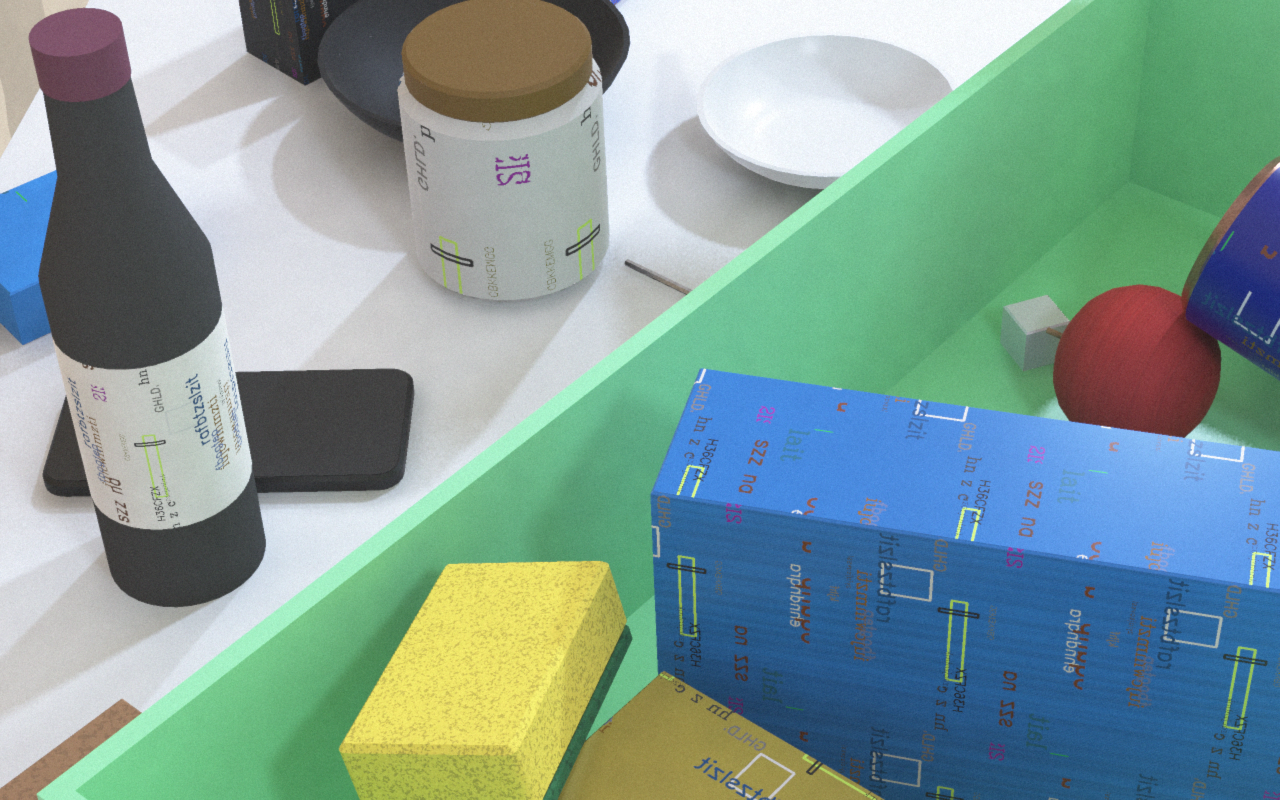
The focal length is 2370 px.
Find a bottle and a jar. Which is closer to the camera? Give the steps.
Bottle: pixel (140, 334), depth ≈ 80.5 cm
Jar: pixel (505, 149), depth ≈ 96.6 cm
Depths: 80.5 < 96.6
Answer: bottle
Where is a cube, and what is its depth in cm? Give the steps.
Location: (1031, 331)
Edges: (1026, 300), (1044, 365)
Size in the image = √((1044 − 1026)² + (365 − 300)²) = 67 px
Physical size ≈ 2.8 cm
Depth = focal length × physical size ÷ size in the image = 2370 × 2.8 ÷ 67 = 99.0 cm
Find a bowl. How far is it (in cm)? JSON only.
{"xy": [816, 102], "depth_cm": 112.9}
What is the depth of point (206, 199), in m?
1.09
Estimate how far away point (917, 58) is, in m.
1.12
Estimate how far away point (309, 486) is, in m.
0.93
